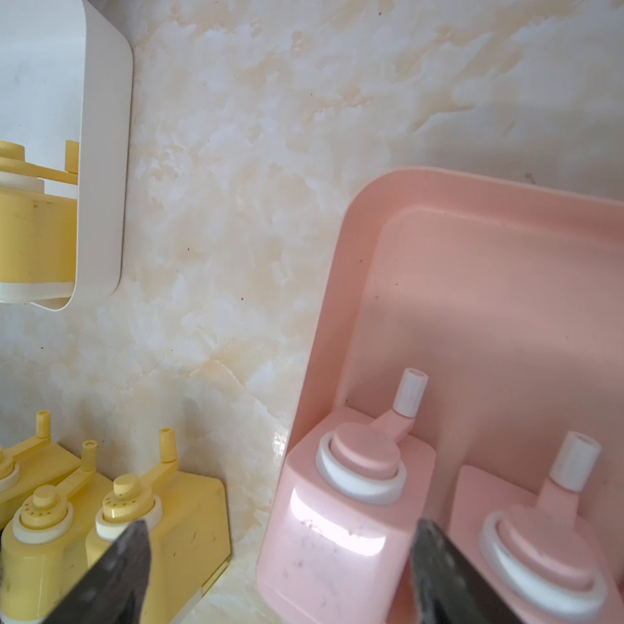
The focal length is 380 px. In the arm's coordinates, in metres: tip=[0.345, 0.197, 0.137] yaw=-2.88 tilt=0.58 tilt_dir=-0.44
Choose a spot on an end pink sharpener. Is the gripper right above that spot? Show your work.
End pink sharpener: pixel (356, 473)
Where the gripper would land: (347, 462)
Offset right in the image ≈ 0.003 m
Offset up in the image ≈ -0.004 m
Image right, in the arm's axes = (cos(yaw), sin(yaw)) = (cos(-2.88), sin(-2.88)) = (-0.966, -0.259)
Image up, in the arm's axes = (-sin(yaw), cos(yaw)) = (0.259, -0.966)
Move = offset right * image right + offset up * image up = 0.003 * (-0.966, -0.259) + (-0.004) * (0.259, -0.966) = (-0.004, 0.003) m
Target = tip + move = (0.345, 0.197) + (-0.004, 0.003) = (0.341, 0.200) m
Length of the move = sqrt((-0.004)^2 + 0.003^2) = 0.005 m
Lined up (within 0.02 m)? 0.005 < 0.02, so yes
